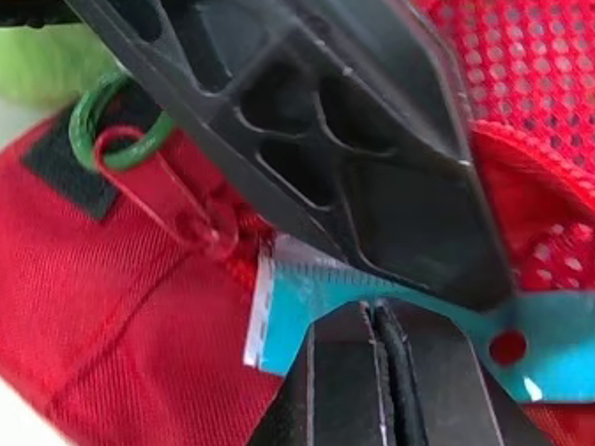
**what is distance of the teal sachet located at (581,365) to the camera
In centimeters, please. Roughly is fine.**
9 centimeters

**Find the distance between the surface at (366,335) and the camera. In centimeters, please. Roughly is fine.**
8 centimeters

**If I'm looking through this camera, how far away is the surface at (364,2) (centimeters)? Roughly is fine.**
8 centimeters

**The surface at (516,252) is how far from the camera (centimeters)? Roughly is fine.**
9 centimeters

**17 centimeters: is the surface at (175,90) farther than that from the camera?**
no

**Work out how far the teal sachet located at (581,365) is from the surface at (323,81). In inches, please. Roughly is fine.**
2 inches

